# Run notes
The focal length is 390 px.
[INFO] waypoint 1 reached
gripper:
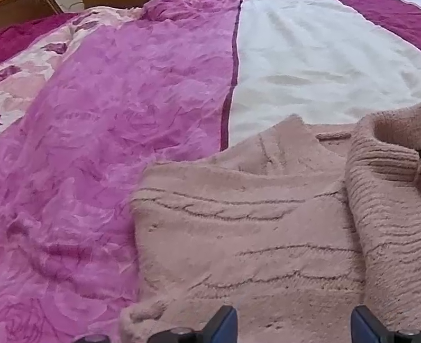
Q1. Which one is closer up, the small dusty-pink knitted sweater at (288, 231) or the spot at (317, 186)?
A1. the small dusty-pink knitted sweater at (288, 231)

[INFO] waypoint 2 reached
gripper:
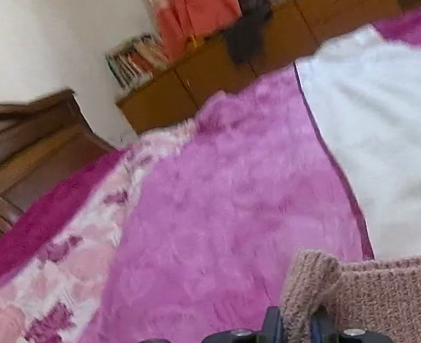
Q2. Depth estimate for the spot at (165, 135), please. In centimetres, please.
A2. 128.2 cm

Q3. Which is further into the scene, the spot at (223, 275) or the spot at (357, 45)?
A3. the spot at (357, 45)

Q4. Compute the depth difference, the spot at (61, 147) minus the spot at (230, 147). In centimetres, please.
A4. 63.6 cm

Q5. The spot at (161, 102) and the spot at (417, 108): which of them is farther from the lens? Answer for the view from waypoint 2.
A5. the spot at (161, 102)

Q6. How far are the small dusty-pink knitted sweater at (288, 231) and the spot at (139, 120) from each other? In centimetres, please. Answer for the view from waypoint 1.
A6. 30.4 cm

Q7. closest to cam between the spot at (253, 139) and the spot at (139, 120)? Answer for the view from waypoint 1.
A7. the spot at (253, 139)

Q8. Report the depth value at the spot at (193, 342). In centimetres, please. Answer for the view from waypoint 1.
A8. 10.2 cm

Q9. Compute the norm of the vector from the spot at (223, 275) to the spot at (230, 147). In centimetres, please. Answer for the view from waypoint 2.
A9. 46.6 cm

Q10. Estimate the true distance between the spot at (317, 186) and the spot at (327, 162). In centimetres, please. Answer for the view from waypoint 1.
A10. 5.2 cm

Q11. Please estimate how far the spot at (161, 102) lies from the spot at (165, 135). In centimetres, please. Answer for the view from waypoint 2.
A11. 104.7 cm

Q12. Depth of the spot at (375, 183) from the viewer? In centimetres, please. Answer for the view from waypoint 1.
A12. 22.6 cm

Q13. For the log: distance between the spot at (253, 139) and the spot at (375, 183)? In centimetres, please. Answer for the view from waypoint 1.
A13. 15.6 cm

